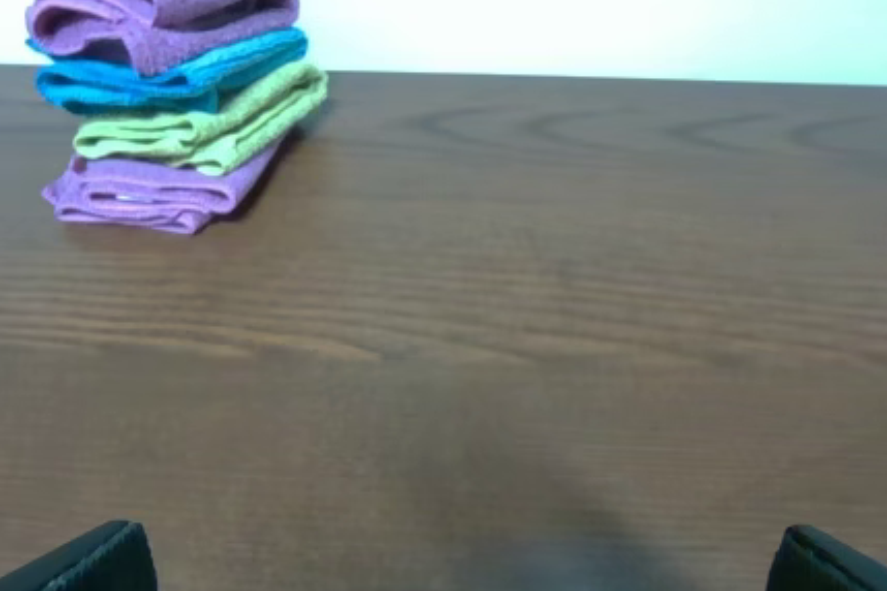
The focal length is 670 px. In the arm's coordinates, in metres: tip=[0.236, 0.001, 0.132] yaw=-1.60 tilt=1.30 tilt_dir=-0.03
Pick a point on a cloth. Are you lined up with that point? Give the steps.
Cloth: pixel (145, 7)
Spot straight below the gripper: below the image
Error right in the image ≈ -0.171 m
Error up in the image ≈ 0.334 m
Image right, in the arm's axes = (cos(yaw), sin(yaw)) = (cos(-1.60), sin(-1.60)) = (-0.029, -1.000)
Image up, in the arm's axes = (-sin(yaw), cos(yaw)) = (1.000, -0.029)
Move = error right × image right + error up × image up = -0.171 × (-0.029, -1.000) + 0.334 × (1.000, -0.029) = (0.339, 0.161) m
Target = tip + move = (0.236, 0.001) + (0.339, 0.161) = (0.575, 0.162) m
Length of the move = √(0.339² + 0.161²) = 0.375 m
Lined up (within 0.02 m)? 0.375 ≥ 0.02, so no
